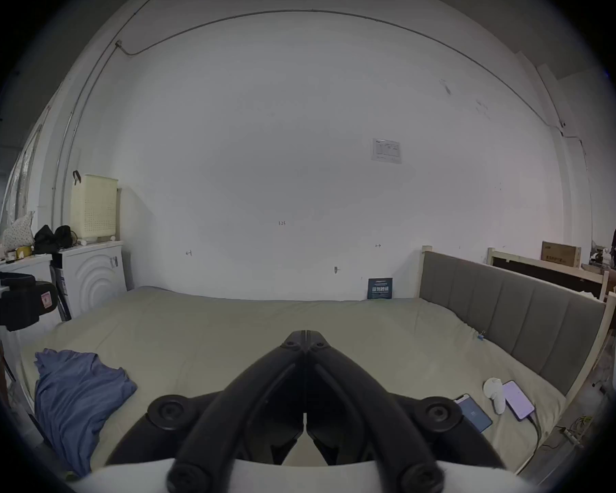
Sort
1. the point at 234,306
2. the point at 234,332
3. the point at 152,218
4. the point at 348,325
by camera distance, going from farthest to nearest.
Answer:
1. the point at 152,218
2. the point at 234,306
3. the point at 348,325
4. the point at 234,332

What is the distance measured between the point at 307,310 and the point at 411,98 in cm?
170.5

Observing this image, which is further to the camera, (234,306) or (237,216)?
(237,216)

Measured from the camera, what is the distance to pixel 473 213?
3.949 ft

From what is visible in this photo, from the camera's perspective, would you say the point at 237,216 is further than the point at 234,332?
Yes

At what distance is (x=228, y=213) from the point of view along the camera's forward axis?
1.13m

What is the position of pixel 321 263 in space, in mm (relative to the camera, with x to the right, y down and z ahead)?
(83, 105, 1189)

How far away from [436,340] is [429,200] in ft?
3.19

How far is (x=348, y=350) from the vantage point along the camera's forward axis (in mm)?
627

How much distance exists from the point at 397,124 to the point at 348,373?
1.52 m

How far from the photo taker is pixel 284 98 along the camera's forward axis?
105.8 cm

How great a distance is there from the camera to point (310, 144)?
1.11 metres

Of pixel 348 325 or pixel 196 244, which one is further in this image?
pixel 196 244

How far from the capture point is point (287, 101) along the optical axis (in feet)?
3.48

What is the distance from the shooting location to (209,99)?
102.3cm

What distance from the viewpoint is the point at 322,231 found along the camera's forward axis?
1171mm

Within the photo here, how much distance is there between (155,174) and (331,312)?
1.52 meters

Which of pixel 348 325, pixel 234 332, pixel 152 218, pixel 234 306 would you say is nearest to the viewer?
pixel 234 332

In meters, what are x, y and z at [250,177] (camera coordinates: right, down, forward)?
(-0.354, -0.423, 1.114)

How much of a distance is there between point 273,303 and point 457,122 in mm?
2048

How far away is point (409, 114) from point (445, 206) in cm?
74.9

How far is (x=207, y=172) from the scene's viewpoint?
3.590 ft

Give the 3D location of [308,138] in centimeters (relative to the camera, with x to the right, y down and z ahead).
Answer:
(0.1, -67.9, 110.3)
